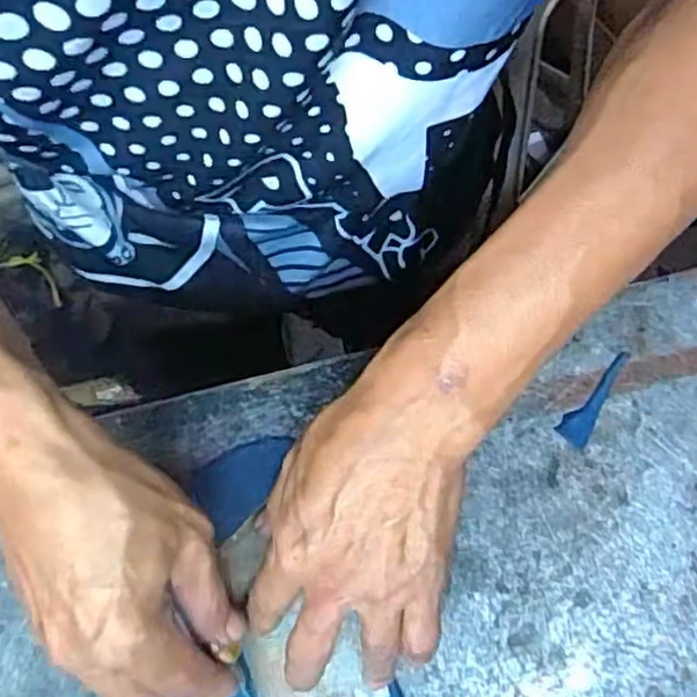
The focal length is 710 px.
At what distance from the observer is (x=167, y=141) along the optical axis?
0.325 m

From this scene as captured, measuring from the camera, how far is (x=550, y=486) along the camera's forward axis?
0.385m

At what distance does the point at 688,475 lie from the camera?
1.243ft

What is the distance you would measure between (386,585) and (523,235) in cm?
15.5

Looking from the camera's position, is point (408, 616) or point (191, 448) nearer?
point (408, 616)

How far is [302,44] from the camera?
0.836ft

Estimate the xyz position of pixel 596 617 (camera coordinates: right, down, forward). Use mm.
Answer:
(131, 141, 367)

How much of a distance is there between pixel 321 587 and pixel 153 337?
40.4 cm

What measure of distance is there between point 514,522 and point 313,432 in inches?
5.47

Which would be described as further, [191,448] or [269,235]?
[269,235]

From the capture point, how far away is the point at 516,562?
0.377 metres

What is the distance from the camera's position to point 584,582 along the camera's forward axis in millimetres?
372

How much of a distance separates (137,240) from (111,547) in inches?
10.02

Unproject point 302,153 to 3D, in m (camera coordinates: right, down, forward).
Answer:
(-0.022, -0.097, 0.349)

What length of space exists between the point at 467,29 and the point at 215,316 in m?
0.445

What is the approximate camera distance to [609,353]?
397mm

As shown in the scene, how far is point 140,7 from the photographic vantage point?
0.808ft

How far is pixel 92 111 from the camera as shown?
0.308 meters

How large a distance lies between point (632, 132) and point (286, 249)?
11.17 inches

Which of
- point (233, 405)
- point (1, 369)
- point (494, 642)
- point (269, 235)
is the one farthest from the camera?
point (269, 235)

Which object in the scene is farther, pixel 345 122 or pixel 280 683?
pixel 280 683

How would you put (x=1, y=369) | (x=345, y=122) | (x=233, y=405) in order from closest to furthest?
(x=1, y=369), (x=345, y=122), (x=233, y=405)

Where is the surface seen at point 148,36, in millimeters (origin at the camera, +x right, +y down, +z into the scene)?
(-73, -115, 265)
